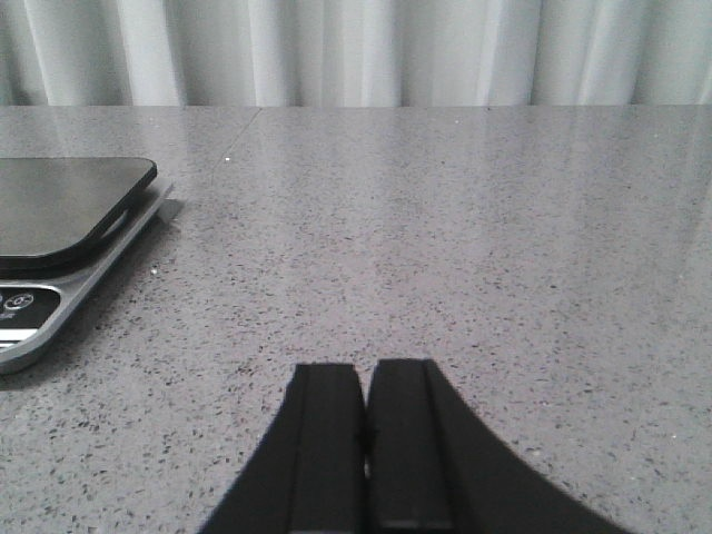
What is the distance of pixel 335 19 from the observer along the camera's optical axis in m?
0.645

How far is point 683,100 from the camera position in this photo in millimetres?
674

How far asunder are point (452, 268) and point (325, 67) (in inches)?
17.09

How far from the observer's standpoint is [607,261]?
32.5cm

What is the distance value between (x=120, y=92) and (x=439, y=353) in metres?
0.620

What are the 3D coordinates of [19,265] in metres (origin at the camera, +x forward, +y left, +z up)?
(0.265, 0.160, -0.005)

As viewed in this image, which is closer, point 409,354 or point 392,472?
point 392,472

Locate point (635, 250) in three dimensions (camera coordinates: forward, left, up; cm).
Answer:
(33.7, -17.3, 0.2)

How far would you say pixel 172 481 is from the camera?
0.192 metres

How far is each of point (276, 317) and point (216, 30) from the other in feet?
1.647

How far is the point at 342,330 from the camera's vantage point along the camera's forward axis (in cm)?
26.8

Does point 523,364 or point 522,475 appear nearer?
point 522,475

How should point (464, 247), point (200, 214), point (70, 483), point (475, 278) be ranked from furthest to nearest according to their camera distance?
point (200, 214), point (464, 247), point (475, 278), point (70, 483)

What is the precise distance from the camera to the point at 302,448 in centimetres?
8.0

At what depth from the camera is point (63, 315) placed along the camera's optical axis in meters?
0.247

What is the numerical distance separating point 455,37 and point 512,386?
53.2cm

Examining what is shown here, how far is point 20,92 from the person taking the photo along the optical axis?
71.6cm

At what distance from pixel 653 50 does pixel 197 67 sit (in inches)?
21.59

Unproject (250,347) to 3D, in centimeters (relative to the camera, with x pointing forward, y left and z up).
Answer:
(25.7, 4.8, -4.4)

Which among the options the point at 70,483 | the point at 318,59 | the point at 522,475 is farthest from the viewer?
the point at 318,59

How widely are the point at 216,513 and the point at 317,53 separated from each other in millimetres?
659

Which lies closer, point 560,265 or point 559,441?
point 559,441

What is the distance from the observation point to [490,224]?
37.3cm
